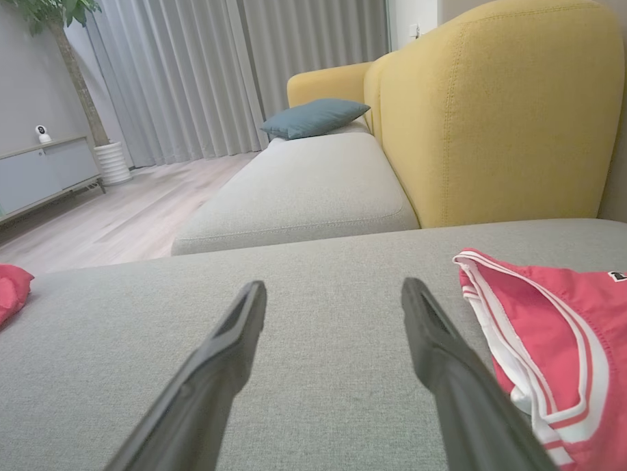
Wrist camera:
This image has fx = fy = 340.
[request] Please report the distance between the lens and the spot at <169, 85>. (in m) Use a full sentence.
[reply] Along the camera's viewing axis, the spot at <169, 85> is 3.779 m out.
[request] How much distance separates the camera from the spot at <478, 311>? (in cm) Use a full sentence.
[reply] The distance from the camera to the spot at <478, 311> is 27.7 cm.
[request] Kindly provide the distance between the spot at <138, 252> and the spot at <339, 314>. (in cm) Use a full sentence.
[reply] The distance from the spot at <138, 252> to the spot at <339, 314> is 157.2 cm.
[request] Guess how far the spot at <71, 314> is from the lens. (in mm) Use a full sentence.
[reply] The spot at <71, 314> lies at roughly 434 mm from the camera.
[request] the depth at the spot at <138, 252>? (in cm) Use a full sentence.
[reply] The z-distance from the camera to the spot at <138, 252> is 164.6 cm.
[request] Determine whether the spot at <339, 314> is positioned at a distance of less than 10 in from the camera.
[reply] no
